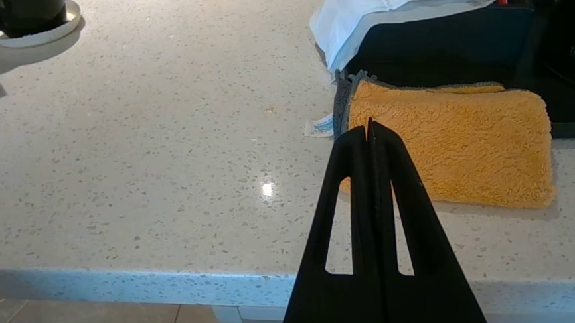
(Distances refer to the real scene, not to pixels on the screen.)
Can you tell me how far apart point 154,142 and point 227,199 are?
87 millimetres

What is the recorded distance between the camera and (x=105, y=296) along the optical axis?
281mm

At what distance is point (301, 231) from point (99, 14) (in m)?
0.397

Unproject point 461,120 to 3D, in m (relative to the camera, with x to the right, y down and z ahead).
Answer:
(0.112, -0.026, 0.264)

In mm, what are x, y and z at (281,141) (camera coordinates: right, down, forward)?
(-3, -15, 321)

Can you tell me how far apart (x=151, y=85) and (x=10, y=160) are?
12.1 centimetres

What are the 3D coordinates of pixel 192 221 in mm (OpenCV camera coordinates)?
(-59, 38, 280)

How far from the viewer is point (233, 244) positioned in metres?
0.264

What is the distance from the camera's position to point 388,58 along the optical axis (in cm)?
36.0

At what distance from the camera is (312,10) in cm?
46.5

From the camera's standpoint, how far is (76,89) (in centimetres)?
40.5

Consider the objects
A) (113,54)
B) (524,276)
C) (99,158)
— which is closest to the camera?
(524,276)

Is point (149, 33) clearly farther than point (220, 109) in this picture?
Yes

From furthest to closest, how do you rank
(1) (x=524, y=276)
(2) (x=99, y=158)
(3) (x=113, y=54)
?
(3) (x=113, y=54), (2) (x=99, y=158), (1) (x=524, y=276)

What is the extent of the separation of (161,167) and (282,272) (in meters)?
0.126

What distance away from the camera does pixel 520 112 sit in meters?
0.252

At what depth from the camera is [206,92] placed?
37.7 cm

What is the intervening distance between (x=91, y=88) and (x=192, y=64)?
0.091 m

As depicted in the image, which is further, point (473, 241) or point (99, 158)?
point (99, 158)

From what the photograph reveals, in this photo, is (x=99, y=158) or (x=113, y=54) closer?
(x=99, y=158)

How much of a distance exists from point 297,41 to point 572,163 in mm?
264

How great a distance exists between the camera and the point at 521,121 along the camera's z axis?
0.250 meters

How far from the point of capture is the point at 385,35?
0.347 metres
